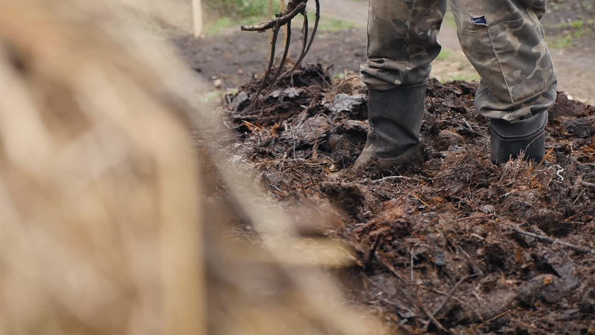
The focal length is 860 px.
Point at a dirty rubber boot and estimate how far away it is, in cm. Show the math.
Pixel: (394, 127)
Edge pixels: (386, 170), (403, 87)
Apparent size = sqrt((403 - 386)**2 + (170 - 87)**2) = 85 px
True size ~ 24.0 cm
Distance from the camera = focal length * true size / apparent size = 860 * 24.0 / 85 = 242.8 cm
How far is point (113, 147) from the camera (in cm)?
170.7
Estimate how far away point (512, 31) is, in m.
2.210
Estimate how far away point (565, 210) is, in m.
2.174
